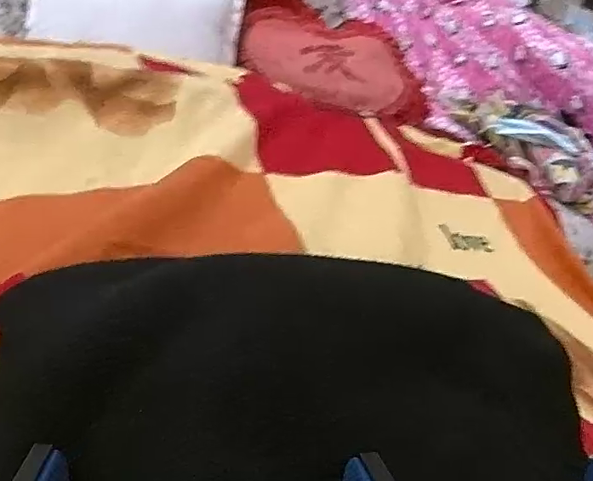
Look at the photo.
Is distance camera to pixel x=565, y=93 smaller than 62 cm? True or false?
False
i need the depth for pixel x=572, y=444
16 cm
Is it the case that pixel x=297, y=166 lies farther from the camera than pixel x=363, y=436? True or false?
True
How far does the camera sit from pixel x=402, y=436?
13 cm
For this image, determine the depth of pixel x=305, y=323.
14 cm
Report the point-to-point distance between pixel x=572, y=444 and pixel x=363, y=436.
10 cm
